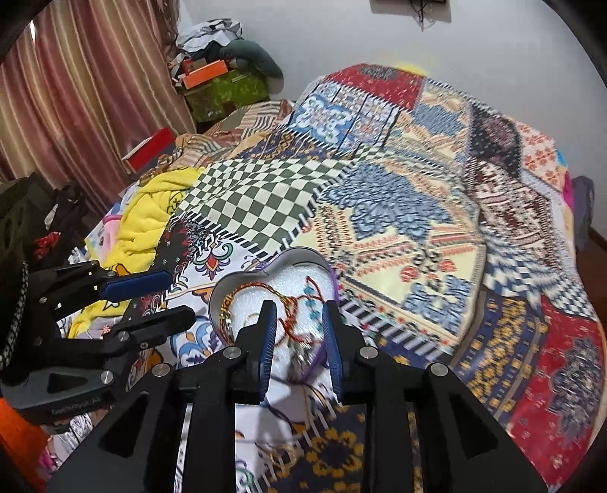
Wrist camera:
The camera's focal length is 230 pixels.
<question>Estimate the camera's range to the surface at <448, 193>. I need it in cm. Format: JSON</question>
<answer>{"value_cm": 25.2}</answer>
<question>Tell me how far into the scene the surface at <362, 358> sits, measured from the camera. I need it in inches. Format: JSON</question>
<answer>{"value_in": 2.9}</answer>
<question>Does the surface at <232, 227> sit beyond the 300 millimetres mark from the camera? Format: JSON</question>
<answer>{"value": false}</answer>
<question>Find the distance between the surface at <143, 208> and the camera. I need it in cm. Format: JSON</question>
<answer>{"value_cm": 42.4}</answer>
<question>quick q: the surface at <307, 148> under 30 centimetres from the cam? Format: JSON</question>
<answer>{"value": false}</answer>
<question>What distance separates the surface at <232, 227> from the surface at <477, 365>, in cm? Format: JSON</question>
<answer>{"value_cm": 27.3}</answer>
